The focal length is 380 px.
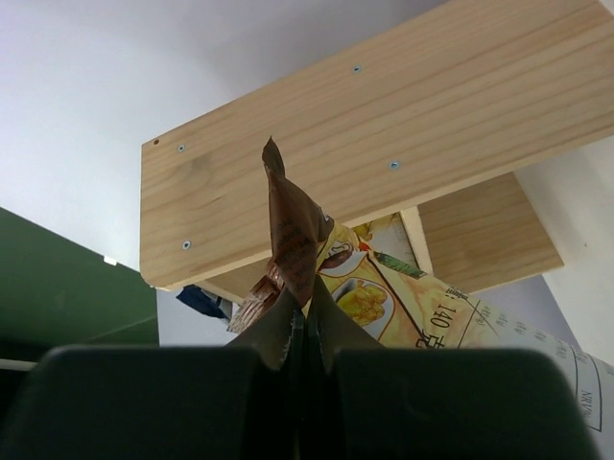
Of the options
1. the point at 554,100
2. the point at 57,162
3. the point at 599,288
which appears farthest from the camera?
the point at 57,162

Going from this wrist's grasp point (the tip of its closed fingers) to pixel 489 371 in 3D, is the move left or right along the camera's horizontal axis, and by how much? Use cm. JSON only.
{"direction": "right", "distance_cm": 1.7}

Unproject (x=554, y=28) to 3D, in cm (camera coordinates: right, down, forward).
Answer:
(21.2, -18.0, 32.4)

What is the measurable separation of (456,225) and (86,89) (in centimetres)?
63.5

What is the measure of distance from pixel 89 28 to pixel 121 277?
1258 mm

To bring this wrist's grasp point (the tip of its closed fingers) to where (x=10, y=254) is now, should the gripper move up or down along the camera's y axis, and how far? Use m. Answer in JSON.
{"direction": "down", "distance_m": 0.050}

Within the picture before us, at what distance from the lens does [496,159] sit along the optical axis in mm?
297

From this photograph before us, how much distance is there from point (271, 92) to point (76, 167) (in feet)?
1.456

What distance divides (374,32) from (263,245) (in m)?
0.384

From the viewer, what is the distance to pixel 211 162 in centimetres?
40.8

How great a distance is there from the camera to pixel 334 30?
0.522 m

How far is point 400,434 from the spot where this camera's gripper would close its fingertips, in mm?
117

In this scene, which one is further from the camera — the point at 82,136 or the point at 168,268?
the point at 82,136

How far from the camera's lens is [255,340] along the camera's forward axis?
8.3 cm

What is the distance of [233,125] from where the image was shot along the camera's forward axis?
41.8 centimetres

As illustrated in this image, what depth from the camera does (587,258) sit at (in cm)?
50.5

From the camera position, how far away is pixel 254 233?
0.350 meters

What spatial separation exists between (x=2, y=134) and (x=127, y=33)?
28.6 centimetres

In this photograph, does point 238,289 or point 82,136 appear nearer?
point 238,289

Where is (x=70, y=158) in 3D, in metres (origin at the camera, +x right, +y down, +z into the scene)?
(-0.413, -0.130, 0.639)

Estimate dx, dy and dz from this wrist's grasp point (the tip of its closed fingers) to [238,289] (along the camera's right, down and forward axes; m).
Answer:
(-0.081, 0.044, 0.280)

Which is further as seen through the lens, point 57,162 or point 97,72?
point 57,162

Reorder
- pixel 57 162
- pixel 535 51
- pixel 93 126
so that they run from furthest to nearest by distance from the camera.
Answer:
pixel 57 162, pixel 93 126, pixel 535 51

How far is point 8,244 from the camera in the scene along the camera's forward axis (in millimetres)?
1207

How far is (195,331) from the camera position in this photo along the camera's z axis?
1.002 meters

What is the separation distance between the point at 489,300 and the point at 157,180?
0.672 m

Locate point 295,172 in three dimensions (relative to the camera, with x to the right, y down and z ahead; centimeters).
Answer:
(-1.4, -5.9, 36.1)
